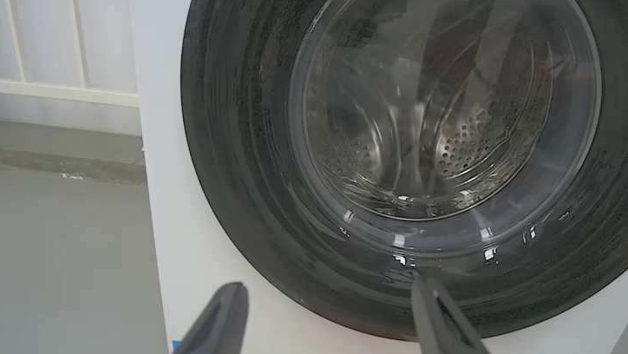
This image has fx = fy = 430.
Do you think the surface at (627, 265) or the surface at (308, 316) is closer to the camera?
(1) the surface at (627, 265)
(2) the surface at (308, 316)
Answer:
1
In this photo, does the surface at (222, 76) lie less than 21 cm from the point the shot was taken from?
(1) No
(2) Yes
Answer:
1
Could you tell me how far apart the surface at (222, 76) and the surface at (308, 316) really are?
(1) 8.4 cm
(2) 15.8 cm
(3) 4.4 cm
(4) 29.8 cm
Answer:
4
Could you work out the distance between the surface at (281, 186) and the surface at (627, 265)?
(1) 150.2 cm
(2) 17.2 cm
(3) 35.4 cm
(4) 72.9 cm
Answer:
3
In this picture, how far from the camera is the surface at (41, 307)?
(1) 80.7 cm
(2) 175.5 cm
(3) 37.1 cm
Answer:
1
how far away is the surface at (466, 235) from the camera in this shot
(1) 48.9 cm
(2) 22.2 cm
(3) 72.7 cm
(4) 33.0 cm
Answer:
1
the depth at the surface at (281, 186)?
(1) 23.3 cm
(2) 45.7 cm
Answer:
2
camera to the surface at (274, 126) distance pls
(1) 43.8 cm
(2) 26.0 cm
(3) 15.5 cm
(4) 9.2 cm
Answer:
1
